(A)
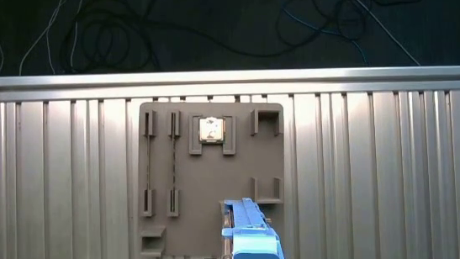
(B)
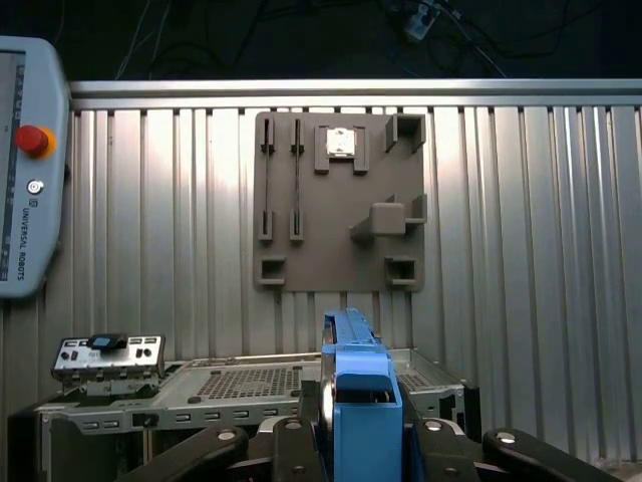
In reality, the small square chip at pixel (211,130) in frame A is 0.033 m wide.
